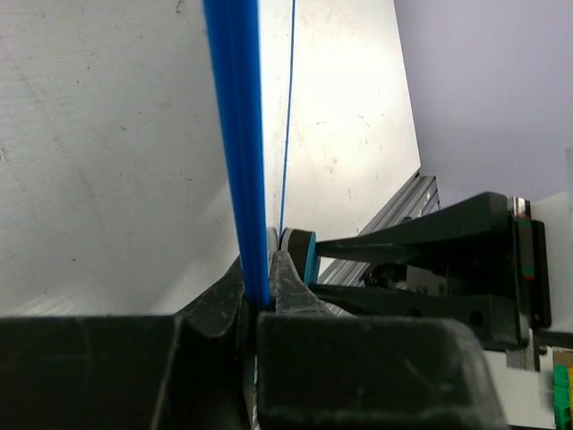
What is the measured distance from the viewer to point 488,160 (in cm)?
68.7

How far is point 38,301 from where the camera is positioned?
179mm

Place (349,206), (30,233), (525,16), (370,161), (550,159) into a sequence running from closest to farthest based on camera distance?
1. (30,233)
2. (349,206)
3. (370,161)
4. (525,16)
5. (550,159)

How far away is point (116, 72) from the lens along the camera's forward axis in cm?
21.5

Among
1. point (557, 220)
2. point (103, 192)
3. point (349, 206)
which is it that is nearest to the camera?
point (557, 220)

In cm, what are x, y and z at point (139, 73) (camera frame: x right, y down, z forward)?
(-9.1, -9.5, 22.7)

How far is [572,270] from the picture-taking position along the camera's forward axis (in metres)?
0.144

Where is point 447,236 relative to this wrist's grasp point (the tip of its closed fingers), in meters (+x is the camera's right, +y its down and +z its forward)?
(0.092, -0.008, 0.031)

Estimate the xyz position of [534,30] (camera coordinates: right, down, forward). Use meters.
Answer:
(0.416, -0.307, 0.567)

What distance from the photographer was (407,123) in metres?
0.645

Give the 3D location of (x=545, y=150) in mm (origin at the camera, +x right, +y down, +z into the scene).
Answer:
(481, -122, 628)

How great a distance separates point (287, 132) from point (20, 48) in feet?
0.741

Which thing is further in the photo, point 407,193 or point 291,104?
point 407,193

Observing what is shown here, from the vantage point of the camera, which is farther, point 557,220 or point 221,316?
point 557,220

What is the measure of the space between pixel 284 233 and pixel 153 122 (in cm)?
11.5

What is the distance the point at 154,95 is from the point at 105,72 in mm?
33

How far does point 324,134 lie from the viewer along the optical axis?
0.410 meters

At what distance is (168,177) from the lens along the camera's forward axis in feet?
0.795

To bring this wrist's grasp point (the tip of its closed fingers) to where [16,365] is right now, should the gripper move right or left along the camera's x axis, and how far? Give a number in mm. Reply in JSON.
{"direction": "left", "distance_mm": 19}

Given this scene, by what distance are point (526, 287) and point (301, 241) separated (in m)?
0.116

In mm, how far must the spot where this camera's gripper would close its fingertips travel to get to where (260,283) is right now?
60

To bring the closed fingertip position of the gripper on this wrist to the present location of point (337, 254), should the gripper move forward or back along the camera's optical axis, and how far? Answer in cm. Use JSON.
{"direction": "forward", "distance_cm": 8.7}

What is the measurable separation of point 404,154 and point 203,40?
0.451m

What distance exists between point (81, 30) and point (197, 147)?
9.9 cm

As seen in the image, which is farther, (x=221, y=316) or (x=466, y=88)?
(x=466, y=88)

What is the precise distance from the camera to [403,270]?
1.757 ft

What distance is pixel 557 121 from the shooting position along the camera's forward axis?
0.601 m
